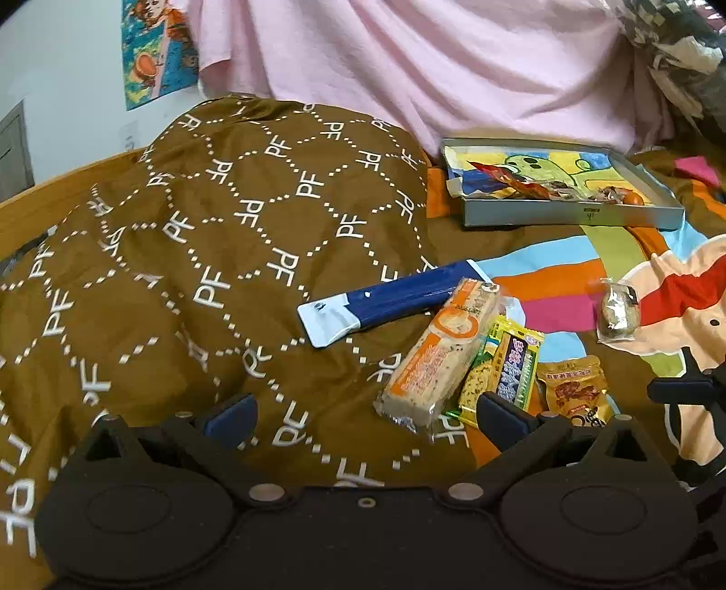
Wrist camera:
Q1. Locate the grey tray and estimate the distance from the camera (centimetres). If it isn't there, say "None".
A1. (572, 217), 35.0 cm

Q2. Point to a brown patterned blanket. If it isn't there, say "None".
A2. (218, 236)

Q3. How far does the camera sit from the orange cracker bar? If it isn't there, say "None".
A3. That's 21.6 cm.

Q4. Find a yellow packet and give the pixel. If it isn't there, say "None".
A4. (506, 363)

